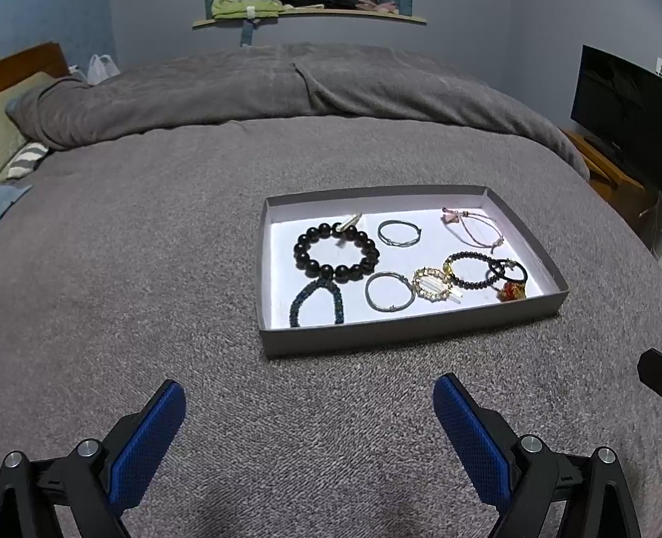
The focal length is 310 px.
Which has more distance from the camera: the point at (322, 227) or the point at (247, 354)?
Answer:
The point at (322, 227)
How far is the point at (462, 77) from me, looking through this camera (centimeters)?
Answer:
86.9cm
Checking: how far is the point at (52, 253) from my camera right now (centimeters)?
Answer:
34.1cm
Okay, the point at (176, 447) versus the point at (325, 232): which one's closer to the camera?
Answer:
The point at (176, 447)
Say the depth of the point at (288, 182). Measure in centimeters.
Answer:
44.3cm
